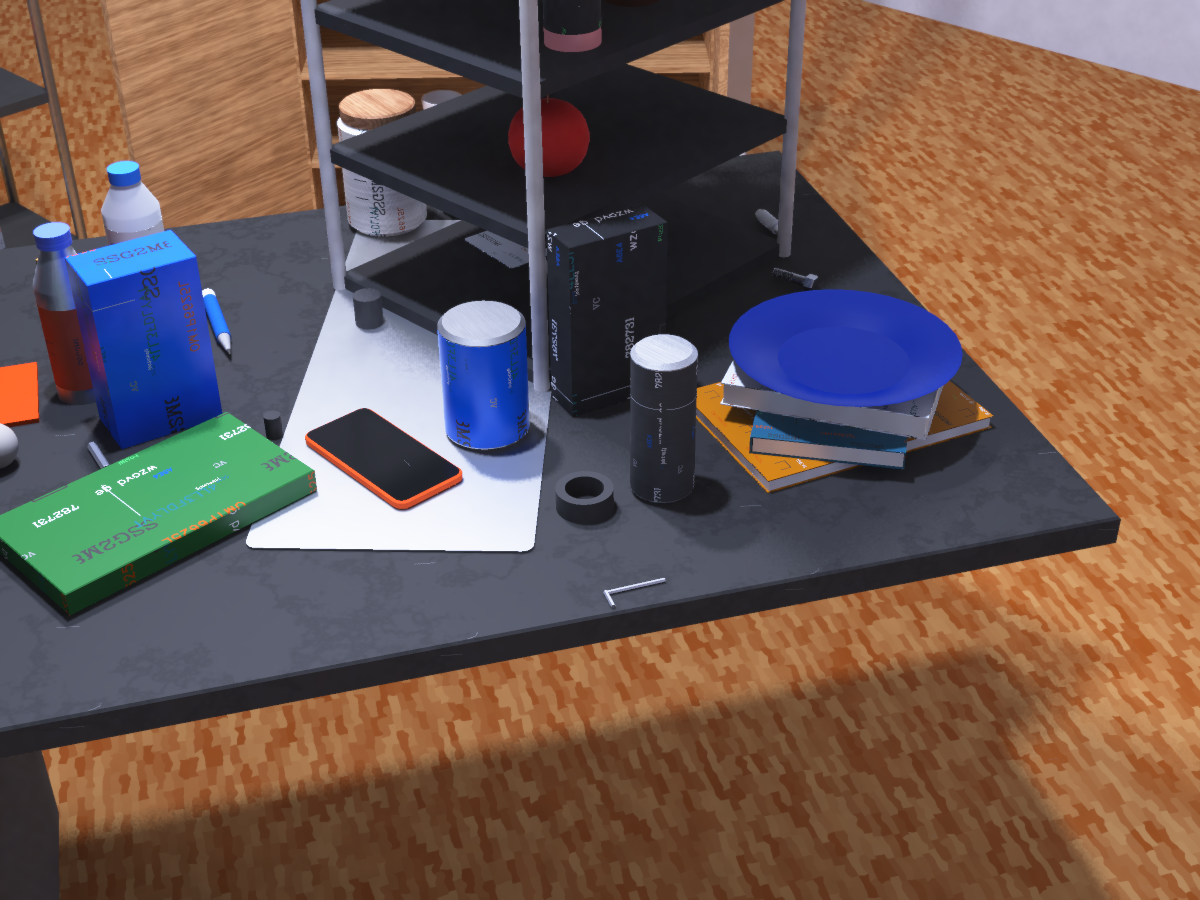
[request] Which of the plug near column 767, row 220 or point column 402, row 184 is the shorter distance from the camera?
[reply] Point column 402, row 184
[request] What distance is there between point column 318, row 441 and the plug near column 767, row 220? (Unit: metres)
[reply] About 0.6 m
[request] Find the distance between the can near column 663, row 418 and the camera. (Unit: metres)
[reply] About 1.3 m
[request] Calculate the distance from point column 417, row 257 to the can near column 663, row 418. (Unit: metres)
[reply] About 0.5 m
[request] Could you estimate how far the box near column 603, row 303 is from the camera? (Unit: metres)
[reply] About 1.4 m
